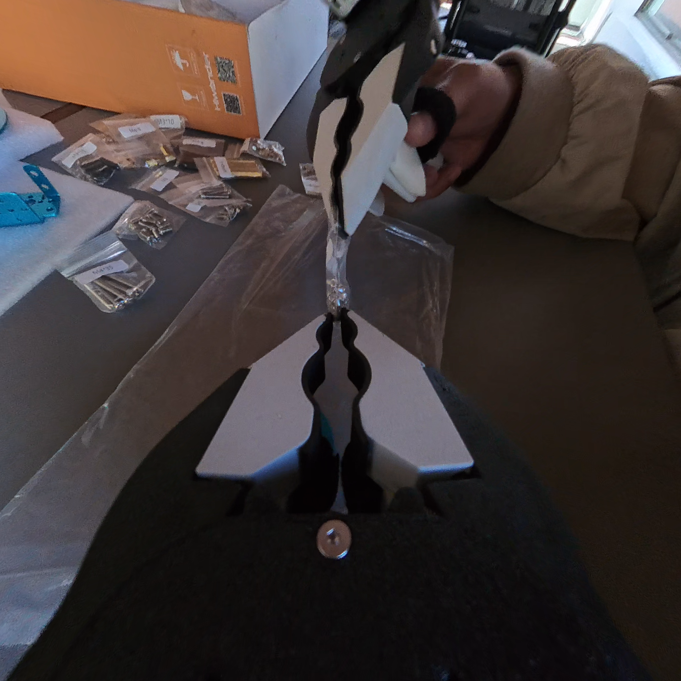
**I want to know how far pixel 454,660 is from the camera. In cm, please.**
I'd say 3.8 centimetres.

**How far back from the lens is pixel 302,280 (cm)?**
That's 21.7 centimetres.

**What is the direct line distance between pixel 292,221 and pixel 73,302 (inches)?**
Somewhere around 6.5 inches.

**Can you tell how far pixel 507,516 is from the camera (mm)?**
The camera is 57 millimetres from pixel 507,516.

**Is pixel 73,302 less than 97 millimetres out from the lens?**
no

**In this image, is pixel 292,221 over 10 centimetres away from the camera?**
yes

